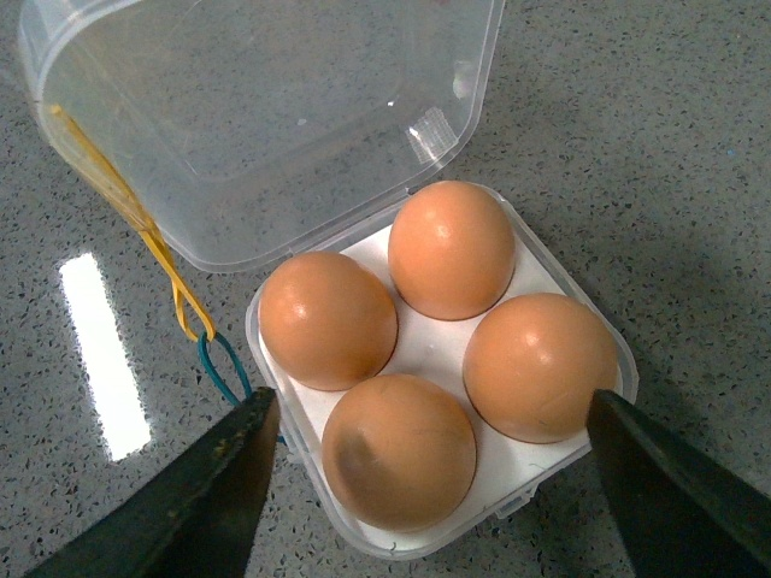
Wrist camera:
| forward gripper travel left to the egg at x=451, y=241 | 6 cm. |
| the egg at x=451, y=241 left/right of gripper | Right. |
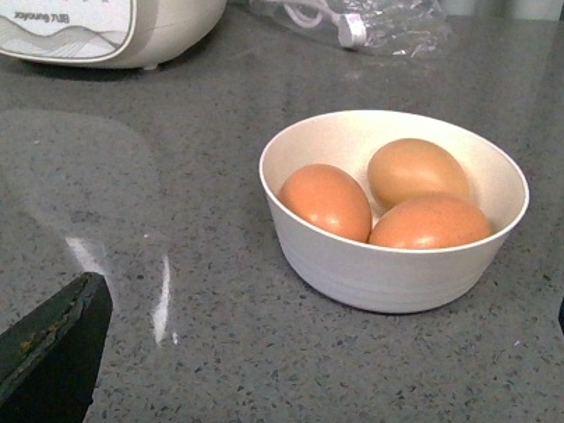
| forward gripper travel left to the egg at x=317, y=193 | 13 cm. |
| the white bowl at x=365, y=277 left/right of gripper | Right. |
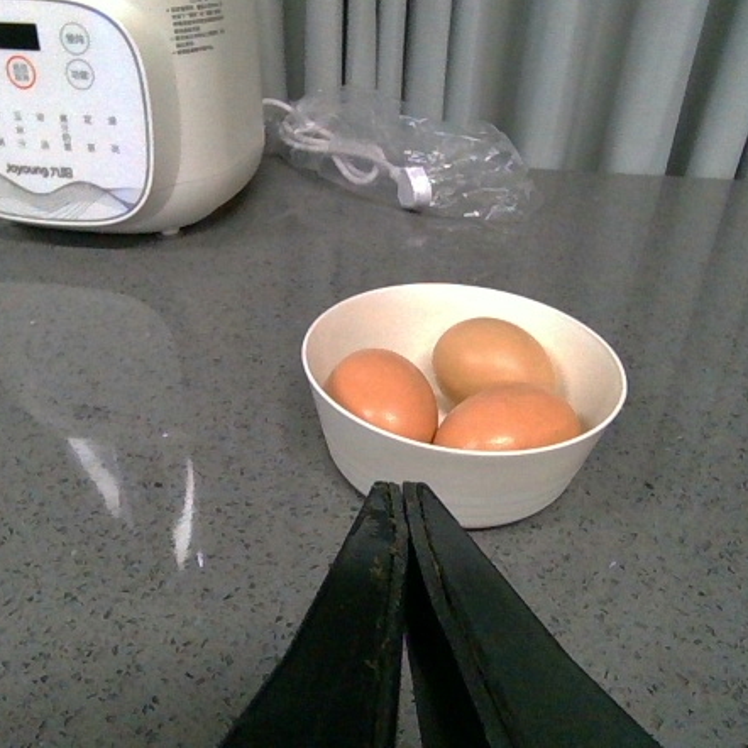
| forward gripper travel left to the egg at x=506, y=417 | 11 cm. |
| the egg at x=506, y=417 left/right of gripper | Right. |
